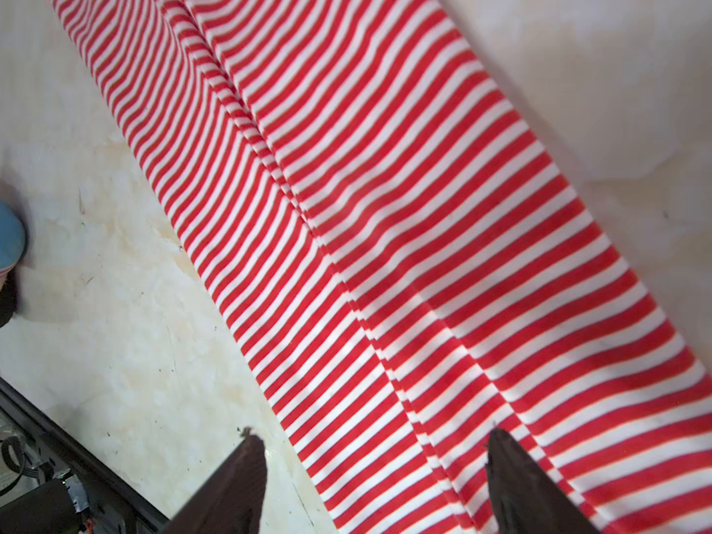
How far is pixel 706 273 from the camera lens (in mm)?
98

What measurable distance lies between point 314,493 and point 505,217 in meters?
0.188

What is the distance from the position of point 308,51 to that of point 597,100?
131mm

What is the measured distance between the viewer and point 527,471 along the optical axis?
0.076 metres

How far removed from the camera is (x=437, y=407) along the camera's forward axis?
0.501 feet

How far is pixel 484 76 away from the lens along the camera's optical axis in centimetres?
12.6

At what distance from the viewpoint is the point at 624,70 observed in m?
0.104

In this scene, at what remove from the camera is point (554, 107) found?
0.380 ft

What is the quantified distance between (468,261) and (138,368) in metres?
0.301

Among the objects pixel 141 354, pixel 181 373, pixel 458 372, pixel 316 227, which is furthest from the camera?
pixel 141 354

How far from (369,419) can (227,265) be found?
0.124 metres

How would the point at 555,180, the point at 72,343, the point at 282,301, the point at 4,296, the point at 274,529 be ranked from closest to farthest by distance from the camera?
the point at 555,180, the point at 282,301, the point at 274,529, the point at 72,343, the point at 4,296

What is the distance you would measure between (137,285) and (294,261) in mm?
175

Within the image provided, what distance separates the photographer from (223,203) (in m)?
0.212

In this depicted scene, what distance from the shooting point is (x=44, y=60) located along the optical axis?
32.5 centimetres

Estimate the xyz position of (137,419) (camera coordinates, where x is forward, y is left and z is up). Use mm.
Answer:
(313, 197, -130)

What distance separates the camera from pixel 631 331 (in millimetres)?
110

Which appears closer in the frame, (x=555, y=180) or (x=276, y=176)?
(x=555, y=180)

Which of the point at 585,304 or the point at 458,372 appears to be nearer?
the point at 585,304

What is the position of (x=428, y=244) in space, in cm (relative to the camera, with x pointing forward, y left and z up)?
(14.5, -3.3, 0.9)

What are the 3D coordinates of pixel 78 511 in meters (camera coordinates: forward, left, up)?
(0.364, 0.288, -0.239)

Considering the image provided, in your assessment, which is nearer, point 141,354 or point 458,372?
point 458,372
